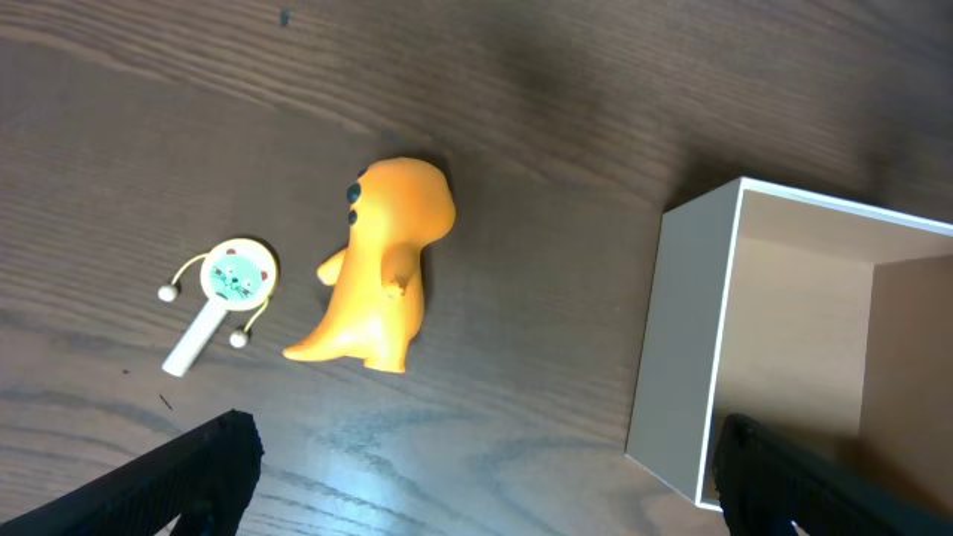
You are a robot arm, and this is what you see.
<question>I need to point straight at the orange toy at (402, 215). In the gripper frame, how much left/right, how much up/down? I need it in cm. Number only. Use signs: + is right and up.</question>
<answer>(-5, -3)</answer>
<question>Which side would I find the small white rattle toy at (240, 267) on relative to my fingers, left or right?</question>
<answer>left</answer>
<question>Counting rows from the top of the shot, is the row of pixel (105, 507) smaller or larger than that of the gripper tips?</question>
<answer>larger</answer>
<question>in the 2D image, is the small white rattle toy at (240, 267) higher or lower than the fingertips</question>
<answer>higher</answer>
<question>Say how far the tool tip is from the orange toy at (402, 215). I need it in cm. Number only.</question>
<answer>22</answer>
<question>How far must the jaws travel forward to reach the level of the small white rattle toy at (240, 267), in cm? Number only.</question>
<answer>23</answer>
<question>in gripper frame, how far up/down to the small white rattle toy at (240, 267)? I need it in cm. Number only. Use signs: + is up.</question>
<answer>-7</answer>
